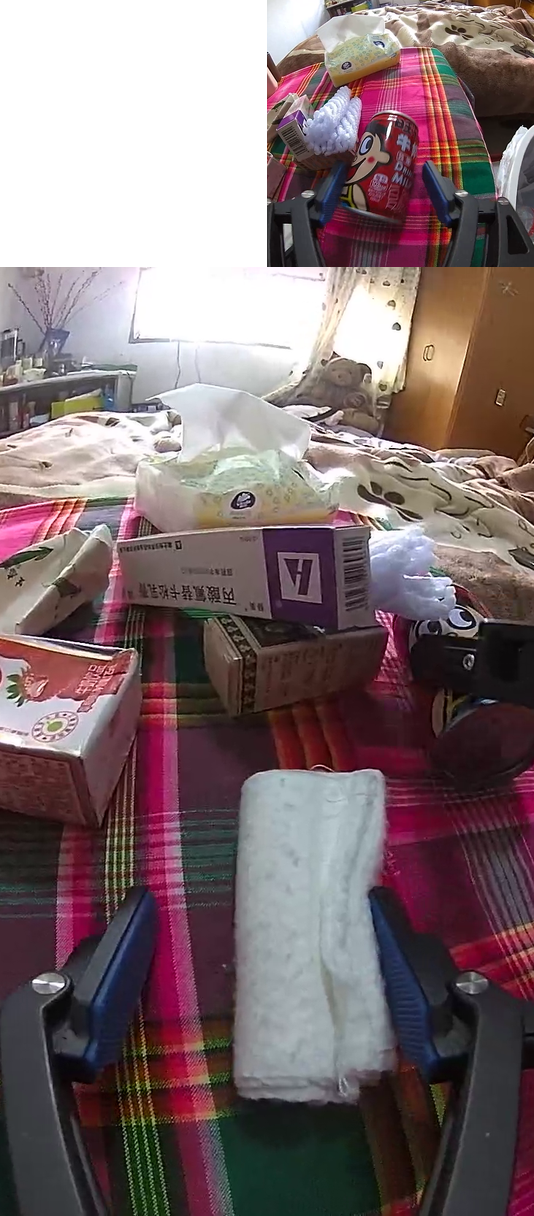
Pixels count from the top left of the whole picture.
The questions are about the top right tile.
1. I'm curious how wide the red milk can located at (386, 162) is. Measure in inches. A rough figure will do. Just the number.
2
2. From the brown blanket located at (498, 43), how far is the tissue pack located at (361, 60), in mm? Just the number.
604
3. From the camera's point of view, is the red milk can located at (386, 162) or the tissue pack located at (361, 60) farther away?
tissue pack
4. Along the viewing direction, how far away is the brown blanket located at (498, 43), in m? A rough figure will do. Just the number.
0.43
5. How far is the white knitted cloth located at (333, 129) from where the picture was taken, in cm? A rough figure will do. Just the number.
11
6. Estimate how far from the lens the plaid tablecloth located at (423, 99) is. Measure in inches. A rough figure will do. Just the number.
8
